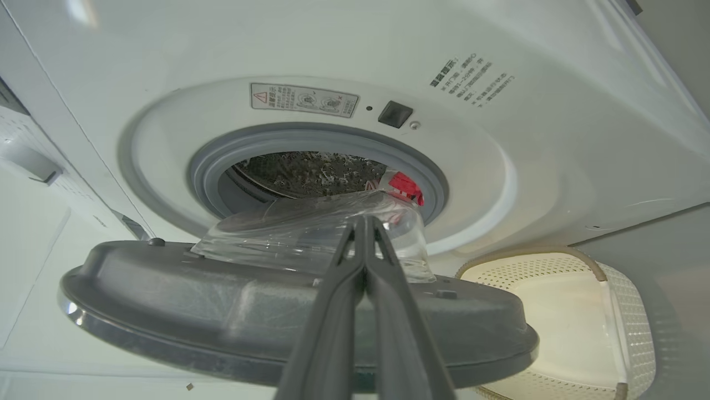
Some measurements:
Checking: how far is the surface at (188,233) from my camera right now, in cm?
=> Close to 39.4cm.
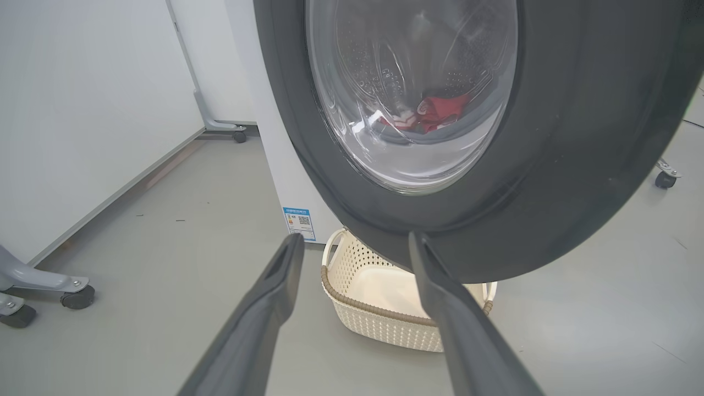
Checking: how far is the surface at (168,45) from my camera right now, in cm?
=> Close to 96.5cm.
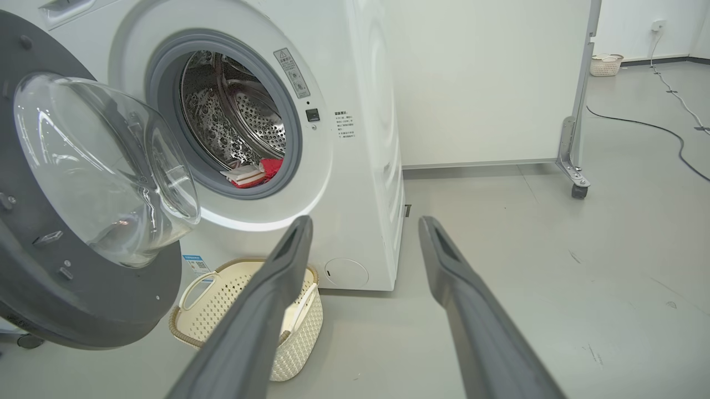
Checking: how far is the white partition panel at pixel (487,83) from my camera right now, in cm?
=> Close to 87.8cm.
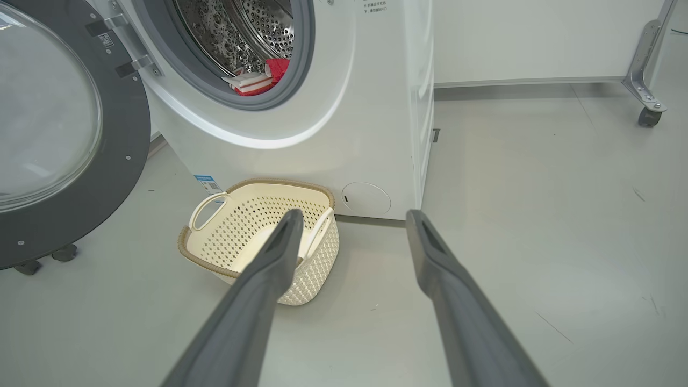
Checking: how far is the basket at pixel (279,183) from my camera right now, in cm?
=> Close to 58.2cm.
